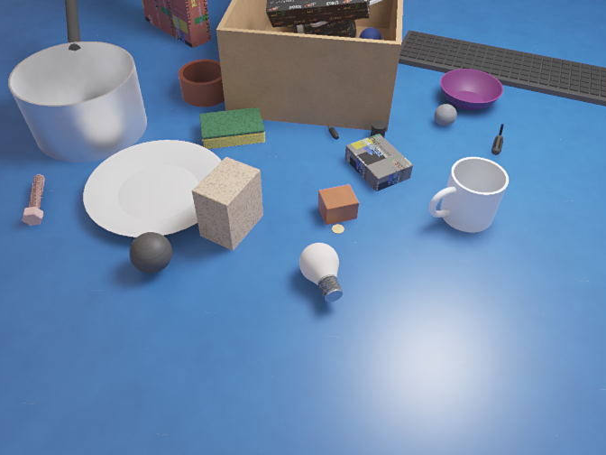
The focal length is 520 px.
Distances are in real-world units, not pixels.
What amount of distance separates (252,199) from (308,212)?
0.336ft

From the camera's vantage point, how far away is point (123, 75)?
3.132 ft

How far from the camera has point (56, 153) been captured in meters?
0.869

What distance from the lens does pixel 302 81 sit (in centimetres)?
89.4

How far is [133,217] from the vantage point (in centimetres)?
78.8

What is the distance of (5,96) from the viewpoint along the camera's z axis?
1.008 metres

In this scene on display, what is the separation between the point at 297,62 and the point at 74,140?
0.387m

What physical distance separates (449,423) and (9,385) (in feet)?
1.676

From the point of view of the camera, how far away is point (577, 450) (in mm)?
566

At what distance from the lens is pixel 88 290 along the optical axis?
701 mm

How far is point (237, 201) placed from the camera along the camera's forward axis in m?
0.704

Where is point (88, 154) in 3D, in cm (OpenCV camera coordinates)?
(-35.9, -12.2, 86.9)

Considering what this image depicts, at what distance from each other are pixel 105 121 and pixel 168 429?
0.506 metres

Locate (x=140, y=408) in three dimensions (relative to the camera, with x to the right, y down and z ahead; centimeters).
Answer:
(-18.6, 20.6, 59.1)

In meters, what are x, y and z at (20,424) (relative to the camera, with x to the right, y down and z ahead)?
(-0.315, 0.220, 0.577)

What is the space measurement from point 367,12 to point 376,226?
425 mm

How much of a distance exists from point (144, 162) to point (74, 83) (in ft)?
0.820

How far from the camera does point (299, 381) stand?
616 mm
